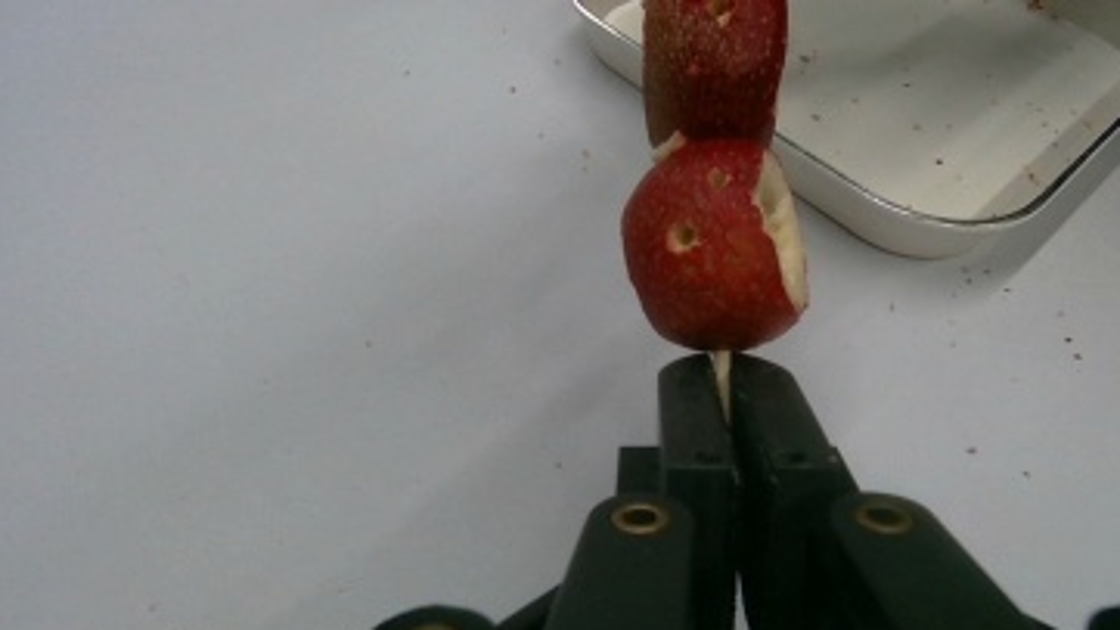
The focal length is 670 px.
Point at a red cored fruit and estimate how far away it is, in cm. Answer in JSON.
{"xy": [708, 225], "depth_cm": 7.5}
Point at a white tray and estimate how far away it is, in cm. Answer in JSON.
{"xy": [966, 100], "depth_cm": 19.9}
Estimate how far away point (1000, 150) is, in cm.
18.8
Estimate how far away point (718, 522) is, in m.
0.077
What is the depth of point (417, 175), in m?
0.175
